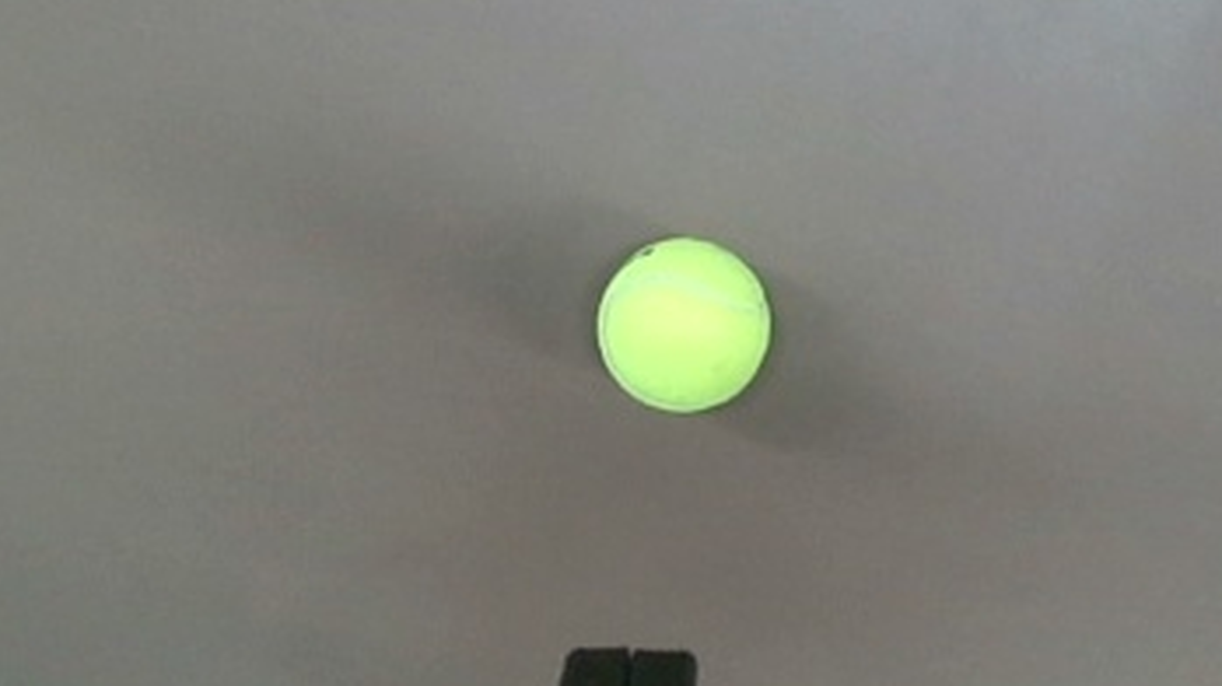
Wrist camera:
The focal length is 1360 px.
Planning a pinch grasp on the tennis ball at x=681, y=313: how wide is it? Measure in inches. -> 2.5 inches or so.
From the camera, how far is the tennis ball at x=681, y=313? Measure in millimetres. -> I'd say 499 millimetres.
